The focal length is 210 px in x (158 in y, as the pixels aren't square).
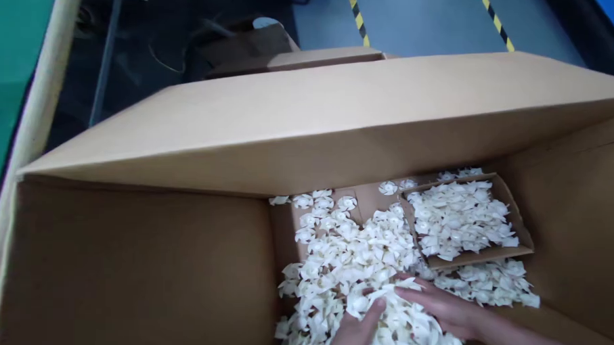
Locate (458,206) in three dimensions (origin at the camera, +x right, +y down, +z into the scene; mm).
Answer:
(294, 92, 360)

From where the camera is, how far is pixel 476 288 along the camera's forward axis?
37.7cm

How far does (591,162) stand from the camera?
173mm

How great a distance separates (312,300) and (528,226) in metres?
0.47

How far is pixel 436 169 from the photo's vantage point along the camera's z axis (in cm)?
45.0

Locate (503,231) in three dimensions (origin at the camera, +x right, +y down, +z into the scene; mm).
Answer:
(384, 161, 333)

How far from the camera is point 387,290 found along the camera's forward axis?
1.065ft

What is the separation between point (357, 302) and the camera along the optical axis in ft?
1.07

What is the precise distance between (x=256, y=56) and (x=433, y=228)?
1054mm

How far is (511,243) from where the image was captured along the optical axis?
32.1 centimetres

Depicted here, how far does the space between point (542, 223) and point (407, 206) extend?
0.25m

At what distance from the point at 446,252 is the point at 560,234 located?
0.20m

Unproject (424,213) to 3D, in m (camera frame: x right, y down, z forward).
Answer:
(0.228, 0.111, 0.381)

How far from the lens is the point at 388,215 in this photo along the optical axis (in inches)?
17.76

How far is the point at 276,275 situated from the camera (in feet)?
1.68

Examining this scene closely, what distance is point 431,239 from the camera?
386 mm
